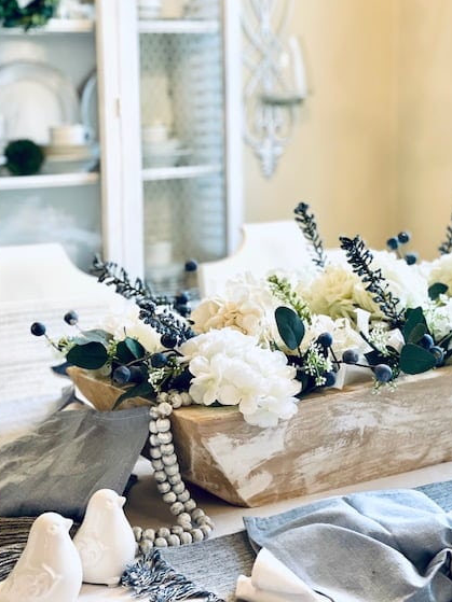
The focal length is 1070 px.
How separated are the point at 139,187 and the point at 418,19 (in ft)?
4.37

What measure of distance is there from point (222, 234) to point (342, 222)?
0.79 meters

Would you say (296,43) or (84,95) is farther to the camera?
(296,43)

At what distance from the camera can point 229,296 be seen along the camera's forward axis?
4.74 feet

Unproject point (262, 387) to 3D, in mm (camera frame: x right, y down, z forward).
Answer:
(42, 99, 1228)

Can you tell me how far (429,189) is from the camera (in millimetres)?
3825

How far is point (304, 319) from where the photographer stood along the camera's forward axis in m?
1.40

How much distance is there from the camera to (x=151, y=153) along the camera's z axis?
3141 mm

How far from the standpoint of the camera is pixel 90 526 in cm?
112

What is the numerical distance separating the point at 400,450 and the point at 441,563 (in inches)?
13.8

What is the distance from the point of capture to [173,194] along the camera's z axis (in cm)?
321

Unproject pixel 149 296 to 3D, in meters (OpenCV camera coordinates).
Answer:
(-0.10, -0.01, 1.38)

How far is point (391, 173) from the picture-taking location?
13.1 ft

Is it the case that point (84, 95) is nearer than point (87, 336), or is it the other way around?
point (87, 336)

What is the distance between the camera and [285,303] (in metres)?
1.42

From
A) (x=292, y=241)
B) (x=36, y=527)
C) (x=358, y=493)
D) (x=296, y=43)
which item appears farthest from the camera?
(x=296, y=43)

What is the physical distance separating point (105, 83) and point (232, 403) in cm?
194

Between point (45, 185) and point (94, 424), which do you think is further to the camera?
point (45, 185)

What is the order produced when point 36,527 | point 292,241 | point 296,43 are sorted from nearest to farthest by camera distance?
point 36,527, point 292,241, point 296,43

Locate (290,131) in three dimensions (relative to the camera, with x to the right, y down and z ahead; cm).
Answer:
(23, -59, 375)

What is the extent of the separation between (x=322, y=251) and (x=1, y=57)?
67.0 inches

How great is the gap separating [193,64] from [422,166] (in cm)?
106

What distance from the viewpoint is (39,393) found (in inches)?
75.6
